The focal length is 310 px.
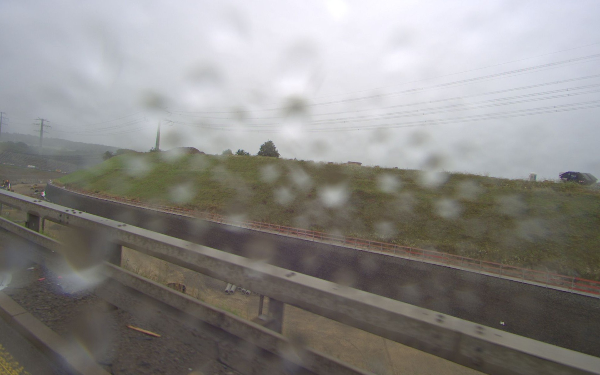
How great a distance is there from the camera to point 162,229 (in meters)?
66.6

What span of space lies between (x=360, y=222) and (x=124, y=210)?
6350cm

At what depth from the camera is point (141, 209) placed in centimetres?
7400

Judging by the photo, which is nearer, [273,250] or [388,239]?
[388,239]

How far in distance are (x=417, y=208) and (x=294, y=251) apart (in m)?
19.3

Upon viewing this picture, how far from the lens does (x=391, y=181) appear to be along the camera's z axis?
54.9 metres

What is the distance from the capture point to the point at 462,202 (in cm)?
4478

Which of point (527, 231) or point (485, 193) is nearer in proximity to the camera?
point (527, 231)

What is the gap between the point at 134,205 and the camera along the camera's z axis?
75.9 metres

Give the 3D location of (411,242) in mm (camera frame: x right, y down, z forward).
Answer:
(14205, 5776, 39857)

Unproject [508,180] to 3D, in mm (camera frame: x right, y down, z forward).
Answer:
(33261, -2352, 49492)

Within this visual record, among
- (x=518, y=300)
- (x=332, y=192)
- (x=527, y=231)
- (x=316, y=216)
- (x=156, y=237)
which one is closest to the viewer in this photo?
(x=518, y=300)

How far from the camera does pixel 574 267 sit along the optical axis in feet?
102

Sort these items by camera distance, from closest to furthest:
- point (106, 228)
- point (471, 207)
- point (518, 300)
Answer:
point (518, 300) < point (471, 207) < point (106, 228)

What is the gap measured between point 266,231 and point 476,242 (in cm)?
2927

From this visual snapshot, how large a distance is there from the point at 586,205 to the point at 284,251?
129 ft

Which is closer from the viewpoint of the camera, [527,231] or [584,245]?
[584,245]

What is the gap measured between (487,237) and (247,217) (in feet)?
124

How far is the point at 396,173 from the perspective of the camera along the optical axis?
6041 centimetres

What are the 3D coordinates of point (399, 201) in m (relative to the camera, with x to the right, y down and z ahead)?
(15.57, 0.80, 49.00)

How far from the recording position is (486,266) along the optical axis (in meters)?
32.2

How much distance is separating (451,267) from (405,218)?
38.8 feet

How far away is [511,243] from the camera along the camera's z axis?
36.1 meters
